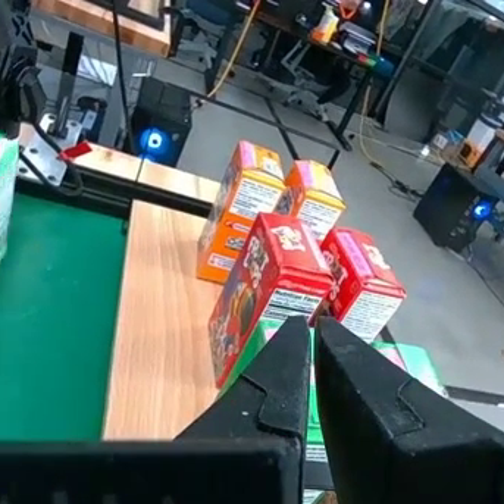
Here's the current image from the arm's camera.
Operator: Which has the larger distance to the camera, the red cereal box at x=368, y=293 or the orange box at x=253, y=182?
Robot: the orange box
Operator: Determine the length of the red cereal box at x=368, y=293.
Robot: about 82 mm
Operator: I need the width of the red cereal box at x=368, y=293.
Robot: about 51 mm
Operator: What is the Euclidean distance between the orange box at x=253, y=182 and the red cereal box at x=368, y=293?
Robot: about 143 mm
